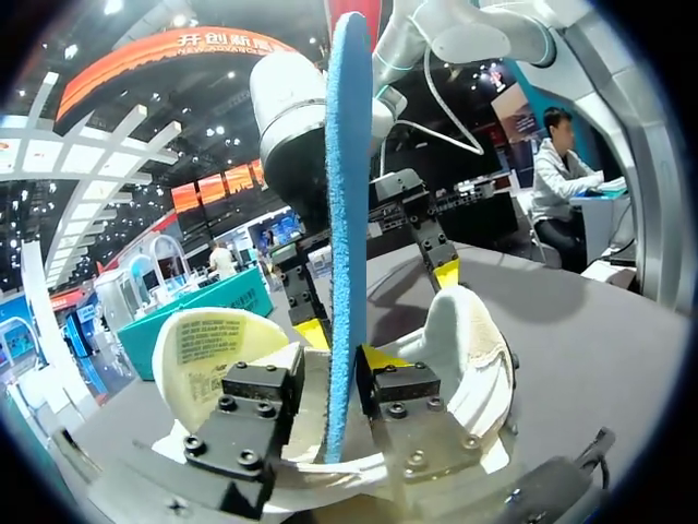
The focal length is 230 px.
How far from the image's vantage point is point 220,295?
1.460ft

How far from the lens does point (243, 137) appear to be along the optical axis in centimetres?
518.2

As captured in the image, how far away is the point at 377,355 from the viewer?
0.309ft

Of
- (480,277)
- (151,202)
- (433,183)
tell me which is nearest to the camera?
(480,277)

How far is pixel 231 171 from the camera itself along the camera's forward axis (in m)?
5.64

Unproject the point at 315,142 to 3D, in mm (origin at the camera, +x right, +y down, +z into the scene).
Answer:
(-14, -67, 118)

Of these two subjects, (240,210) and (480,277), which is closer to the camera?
(480,277)

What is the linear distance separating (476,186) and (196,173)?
21.481 ft

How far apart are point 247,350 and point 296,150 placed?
0.11 meters

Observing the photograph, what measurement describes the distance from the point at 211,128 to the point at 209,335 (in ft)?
20.38

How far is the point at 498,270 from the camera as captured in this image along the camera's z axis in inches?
14.14

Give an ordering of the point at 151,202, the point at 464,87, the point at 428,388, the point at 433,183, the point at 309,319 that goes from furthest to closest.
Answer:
1. the point at 151,202
2. the point at 464,87
3. the point at 433,183
4. the point at 309,319
5. the point at 428,388

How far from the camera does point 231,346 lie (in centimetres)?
10.6

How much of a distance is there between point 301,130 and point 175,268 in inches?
234.16

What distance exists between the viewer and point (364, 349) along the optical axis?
9.9cm

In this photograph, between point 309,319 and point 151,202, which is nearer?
point 309,319

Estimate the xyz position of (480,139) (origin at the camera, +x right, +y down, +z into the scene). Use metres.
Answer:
(1.513, -1.329, 1.920)

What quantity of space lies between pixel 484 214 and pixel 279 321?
238.0 cm

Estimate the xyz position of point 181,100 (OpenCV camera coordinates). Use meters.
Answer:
(-3.386, -3.398, 3.091)

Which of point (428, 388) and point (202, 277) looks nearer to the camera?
point (428, 388)

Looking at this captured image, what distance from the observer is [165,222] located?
4.89m

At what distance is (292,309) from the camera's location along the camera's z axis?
16.6 cm

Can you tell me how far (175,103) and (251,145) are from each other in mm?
2634
